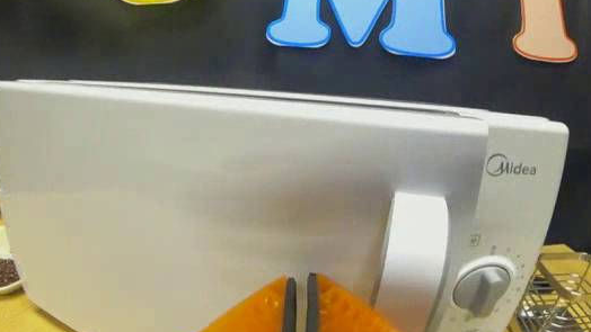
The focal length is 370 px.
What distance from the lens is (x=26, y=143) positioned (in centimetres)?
18.8

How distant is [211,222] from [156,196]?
3.0 centimetres

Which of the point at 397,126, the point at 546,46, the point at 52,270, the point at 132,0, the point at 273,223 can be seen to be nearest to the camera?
the point at 397,126

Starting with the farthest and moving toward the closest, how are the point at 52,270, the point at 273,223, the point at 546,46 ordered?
the point at 546,46
the point at 52,270
the point at 273,223

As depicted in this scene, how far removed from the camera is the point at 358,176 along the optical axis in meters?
0.135

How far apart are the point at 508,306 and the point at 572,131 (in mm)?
559

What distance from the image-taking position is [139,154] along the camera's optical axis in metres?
0.159

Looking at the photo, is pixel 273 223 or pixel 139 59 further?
pixel 139 59

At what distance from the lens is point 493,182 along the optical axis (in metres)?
0.169

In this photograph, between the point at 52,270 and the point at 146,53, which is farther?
the point at 146,53

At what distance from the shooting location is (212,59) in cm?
61.7

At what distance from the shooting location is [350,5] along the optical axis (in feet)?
1.890

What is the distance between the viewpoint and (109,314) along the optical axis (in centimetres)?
20.3

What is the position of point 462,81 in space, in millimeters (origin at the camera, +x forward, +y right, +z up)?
(574, 288, 163)

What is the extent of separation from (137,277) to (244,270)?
0.230 feet

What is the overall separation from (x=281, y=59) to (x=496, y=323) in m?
0.548

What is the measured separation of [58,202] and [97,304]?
83mm

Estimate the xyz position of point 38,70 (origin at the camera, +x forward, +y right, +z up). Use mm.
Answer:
(648, -572, 225)

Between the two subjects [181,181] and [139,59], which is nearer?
[181,181]

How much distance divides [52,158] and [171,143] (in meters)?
0.093

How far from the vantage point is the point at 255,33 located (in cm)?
60.3

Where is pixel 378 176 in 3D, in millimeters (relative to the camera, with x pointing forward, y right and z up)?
(134, 30, -5)

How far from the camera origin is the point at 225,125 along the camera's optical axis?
0.470 feet
